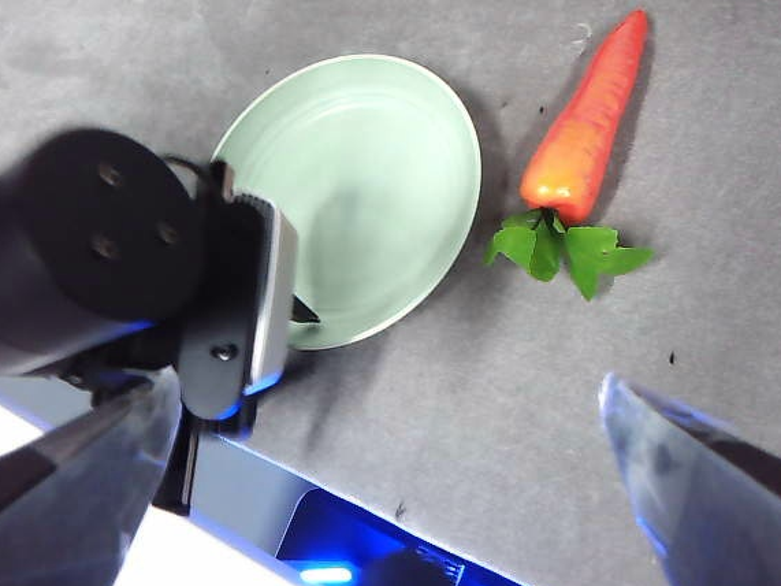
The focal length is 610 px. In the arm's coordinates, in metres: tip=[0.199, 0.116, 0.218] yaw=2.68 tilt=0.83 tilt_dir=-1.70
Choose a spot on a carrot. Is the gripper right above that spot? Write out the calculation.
Carrot: pixel (562, 178)
Going straight down, the gripper lands at: (528, 475)
Gap right in the image ≈ 0.035 m
Gap up in the image ≈ 0.143 m
Image right, in the arm's axes = (cos(yaw), sin(yaw)) = (cos(2.68), sin(2.68)) = (-0.895, 0.445)
Image up, in the arm's axes = (-sin(yaw), cos(yaw)) = (-0.445, -0.895)
Move = gap right × image right + gap up × image up = 0.035 × (-0.895, 0.445) + 0.143 × (-0.445, -0.895) = (-0.095, -0.112) m
Target = tip + move = (0.199, 0.116) + (-0.095, -0.112) = (0.104, 0.004) m
Distance to move = √((-0.095)² + (-0.112)²) = 0.147 m
Lined up (within 0.02 m)? 0.147 ≥ 0.02, so no
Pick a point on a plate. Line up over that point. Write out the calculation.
Plate: pixel (361, 144)
Going straight down, the gripper lands at: (528, 475)
Gap right in the image ≈ -0.093 m
Gap up in the image ≈ 0.214 m
Image right, in the arm's axes = (cos(yaw), sin(yaw)) = (cos(2.68), sin(2.68)) = (-0.895, 0.445)
Image up, in the arm's axes = (-sin(yaw), cos(yaw)) = (-0.445, -0.895)
Move = gap right × image right + gap up × image up = -0.093 × (-0.895, 0.445) + 0.214 × (-0.445, -0.895) = (-0.012, -0.233) m
Target = tip + move = (0.199, 0.116) + (-0.012, -0.233) = (0.187, -0.117) m
Distance to move = √((-0.012)² + (-0.233)²) = 0.233 m
Lined up to begin with (within 0.02 m)? 0.233 ≥ 0.02, so no
